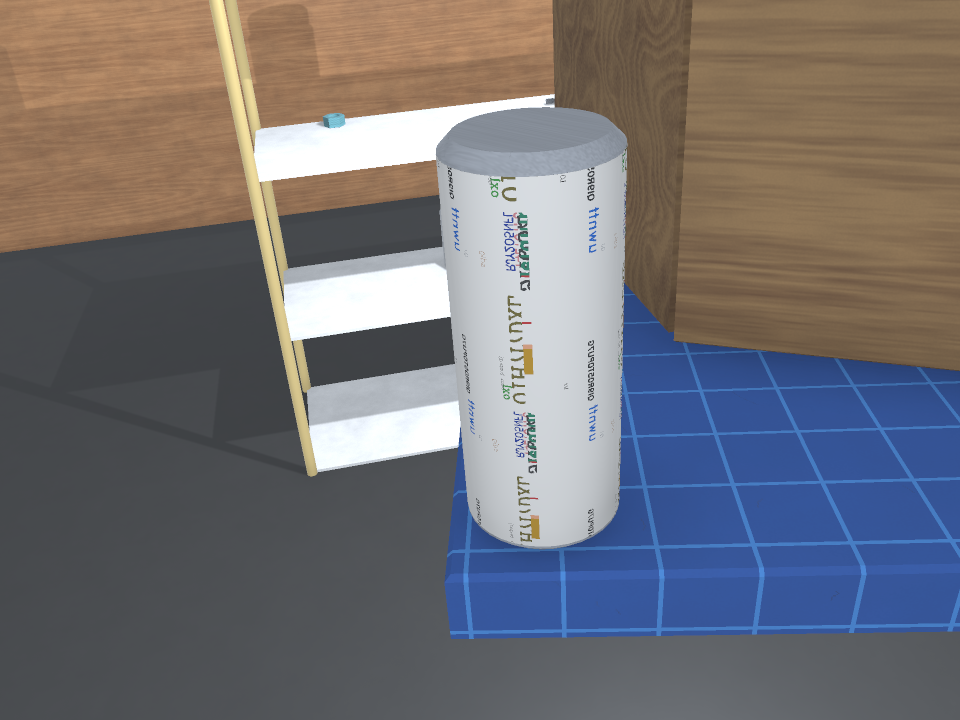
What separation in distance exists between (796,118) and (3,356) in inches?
81.38

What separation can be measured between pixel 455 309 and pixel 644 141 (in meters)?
0.19

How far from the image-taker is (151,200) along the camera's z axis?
2586 mm

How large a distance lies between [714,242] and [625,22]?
0.378 feet

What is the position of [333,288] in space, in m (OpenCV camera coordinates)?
(-0.264, -0.129, 1.546)

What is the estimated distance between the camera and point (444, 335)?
1.94 m

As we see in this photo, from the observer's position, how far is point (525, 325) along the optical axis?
23.8 centimetres

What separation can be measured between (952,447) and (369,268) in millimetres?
1366

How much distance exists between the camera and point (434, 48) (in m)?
2.54

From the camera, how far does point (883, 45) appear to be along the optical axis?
0.31 m

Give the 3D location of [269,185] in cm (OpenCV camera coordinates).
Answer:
(-37.9, -31.4, 154.6)

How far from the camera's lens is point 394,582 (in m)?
1.28

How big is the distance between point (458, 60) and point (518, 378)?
2495 millimetres

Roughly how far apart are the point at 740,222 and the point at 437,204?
238.2cm

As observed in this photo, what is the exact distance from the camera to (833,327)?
365mm

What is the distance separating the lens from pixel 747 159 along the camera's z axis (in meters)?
0.34

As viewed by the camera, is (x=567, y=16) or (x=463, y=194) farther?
(x=567, y=16)

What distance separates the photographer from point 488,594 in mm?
279

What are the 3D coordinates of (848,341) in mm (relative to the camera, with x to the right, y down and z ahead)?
(157, -8, 366)

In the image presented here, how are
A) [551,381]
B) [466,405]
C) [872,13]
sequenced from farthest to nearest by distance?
[872,13], [466,405], [551,381]

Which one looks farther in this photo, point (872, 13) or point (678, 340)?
point (678, 340)

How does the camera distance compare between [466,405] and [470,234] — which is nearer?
[470,234]

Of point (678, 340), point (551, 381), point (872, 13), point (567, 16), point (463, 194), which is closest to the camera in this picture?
point (463, 194)
